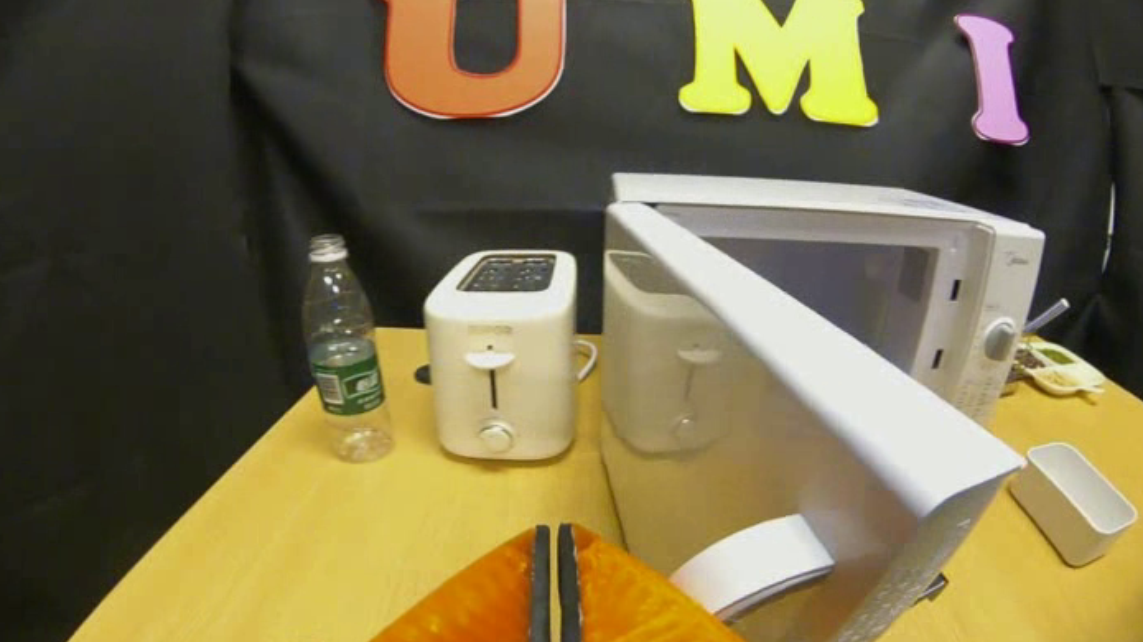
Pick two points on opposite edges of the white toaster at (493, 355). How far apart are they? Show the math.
Real size ≈ 12.0 cm
Endpoints: (429, 356), (572, 354)
Size in pixels = √((572 − 429)² + (356 − 354)²) = 143 px
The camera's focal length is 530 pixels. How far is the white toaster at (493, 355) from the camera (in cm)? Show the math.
Distance = focal length × real size ÷ size in pixels = 530 × 12.0 ÷ 143 = 44.5 cm
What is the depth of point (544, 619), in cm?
9.2
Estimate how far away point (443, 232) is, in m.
0.784
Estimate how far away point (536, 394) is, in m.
0.434
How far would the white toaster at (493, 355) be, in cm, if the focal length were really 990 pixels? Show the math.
Distance = focal length × real size ÷ size in pixels = 990 × 12.0 ÷ 143 = 83.1 cm
